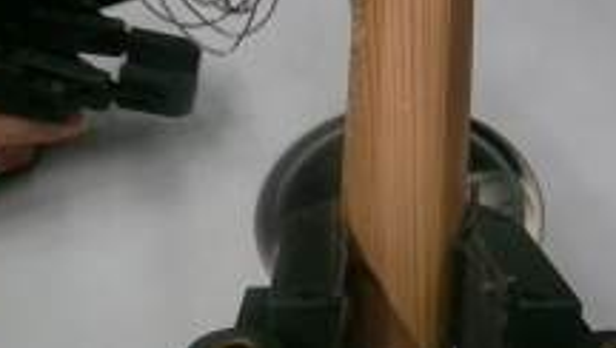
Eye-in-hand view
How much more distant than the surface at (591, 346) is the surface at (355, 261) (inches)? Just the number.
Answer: 1.0
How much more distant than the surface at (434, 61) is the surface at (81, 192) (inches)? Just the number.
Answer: 10.5
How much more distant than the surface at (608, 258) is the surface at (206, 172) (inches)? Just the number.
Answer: 2.9
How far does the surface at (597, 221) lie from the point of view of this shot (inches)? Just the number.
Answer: 11.7
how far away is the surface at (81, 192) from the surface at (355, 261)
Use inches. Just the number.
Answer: 11.8
